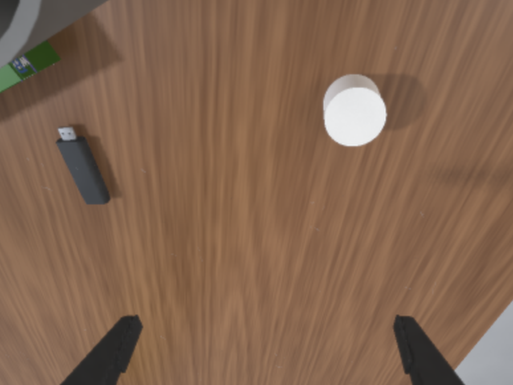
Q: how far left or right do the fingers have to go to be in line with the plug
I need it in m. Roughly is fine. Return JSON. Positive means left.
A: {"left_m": 0.11}
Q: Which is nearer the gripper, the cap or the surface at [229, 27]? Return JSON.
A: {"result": "cap"}
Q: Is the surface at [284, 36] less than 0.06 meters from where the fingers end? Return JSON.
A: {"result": false}
